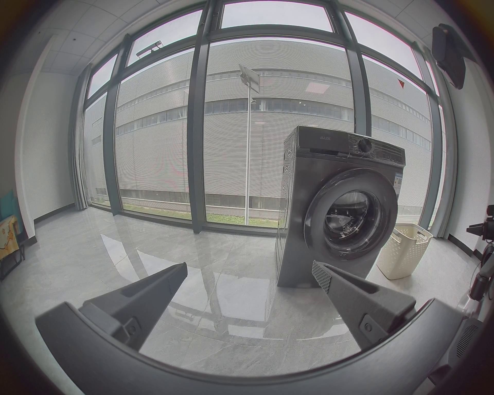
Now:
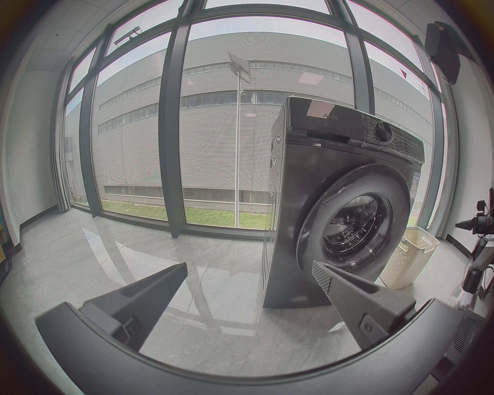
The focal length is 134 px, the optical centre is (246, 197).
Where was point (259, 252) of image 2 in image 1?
[272, 245]
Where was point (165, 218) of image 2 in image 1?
[188, 217]
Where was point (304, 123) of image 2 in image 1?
[308, 143]
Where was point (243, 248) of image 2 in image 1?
[258, 242]
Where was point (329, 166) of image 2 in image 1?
[325, 171]
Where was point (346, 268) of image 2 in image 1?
[345, 251]
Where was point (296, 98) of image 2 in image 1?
[303, 126]
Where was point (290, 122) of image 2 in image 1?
[299, 142]
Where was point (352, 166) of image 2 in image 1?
[342, 170]
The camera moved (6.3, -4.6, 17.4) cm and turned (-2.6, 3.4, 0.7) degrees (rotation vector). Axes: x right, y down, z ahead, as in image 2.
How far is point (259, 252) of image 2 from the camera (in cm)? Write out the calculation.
In image 1: (272, 245)
Lens distortion: small
With the camera's turn undone = (272, 245) rotated by (2.6, -3.4, -0.7) degrees = (264, 238)
Disparity in y = 238 − 252 = -14 px
Pixels from centre = 238 − 197 = 41 px
Depth = (focal length × move down − pixels from centre × move ahead) / disparity = (134 × (-4.6) − 41 × 17.4) / (-14) = (-616.4 − 713.4) / (-14) = -1329.8 / (-14) = 95.0 cm
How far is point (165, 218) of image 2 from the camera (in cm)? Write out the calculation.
In image 1: (188, 217)
Lens distortion: too large to triangulate
Estimated depth ≈ 119.5 cm
